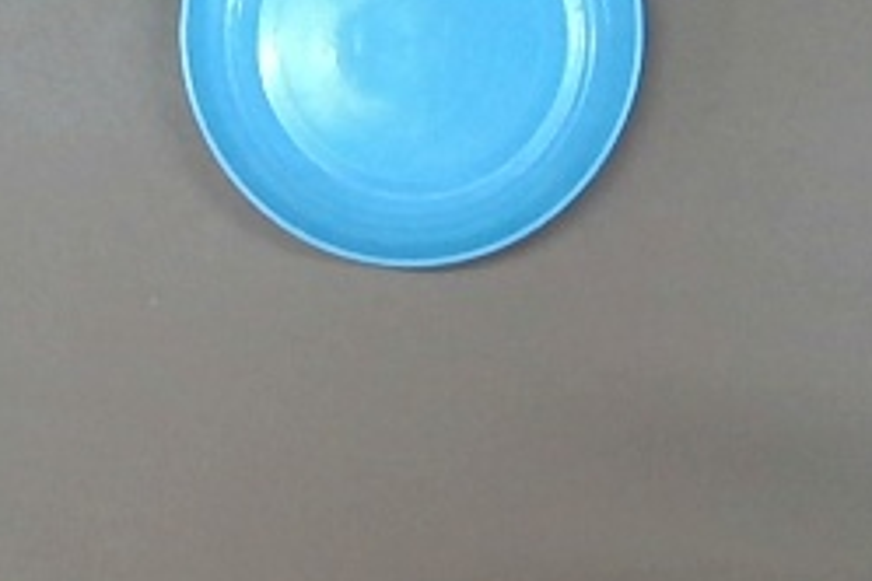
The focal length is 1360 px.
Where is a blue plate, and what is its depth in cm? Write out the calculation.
Pixel: (414, 29)
Opposite edges: (176, 31), (646, 31)
Size in the image = 646 − 176 = 470 px
True size ≈ 20.2 cm
Distance from the camera = focal length × true size / size in the image = 1360 × 20.2 / 470 = 58.5 cm
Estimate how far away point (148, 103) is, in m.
0.615
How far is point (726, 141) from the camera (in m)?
0.612
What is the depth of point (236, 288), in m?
0.625
